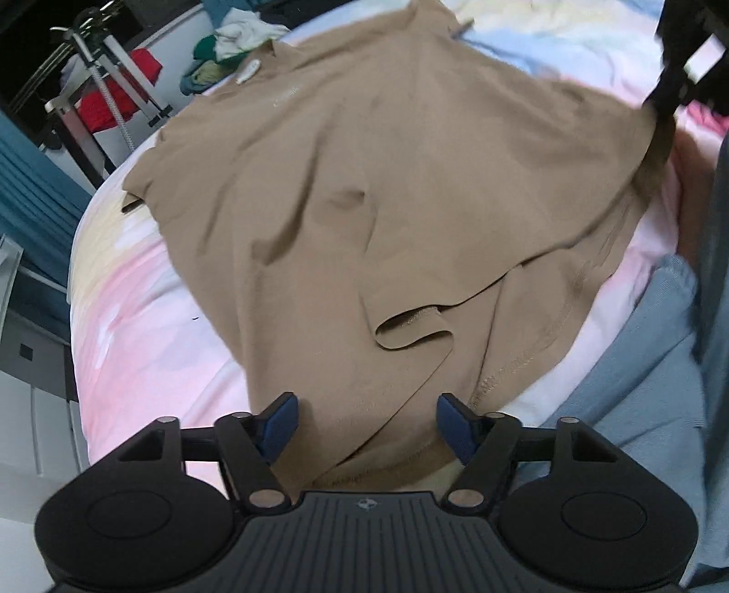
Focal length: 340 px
Tell me how far it is between pixel (86, 385) and pixel (326, 533).
(A) 9.7in
(B) 16.1in
(B)
i need the depth for pixel (233, 334)
(A) 9.6in
(B) 20.9in
(A)
Which would the camera see as farther away: pixel (473, 262) or pixel (102, 177)?
(A) pixel (473, 262)
(B) pixel (102, 177)
(B)
Range to pixel (326, 533)?
(A) 2.0in
(B) 0.5in
(C) 0.2in
(D) 1.0in
(A)
How far apart, point to point, are pixel (510, 239) and pixel (102, 177)?
(A) 48.0in
(B) 101.7in
(A)
Say whether pixel (577, 135) sits closer to the lens than pixel (86, 385) does.
(A) No
(B) Yes
(B)
how far is it pixel (233, 334) to pixel (473, 262)
(A) 7.1in
(B) 3.8in
(A)
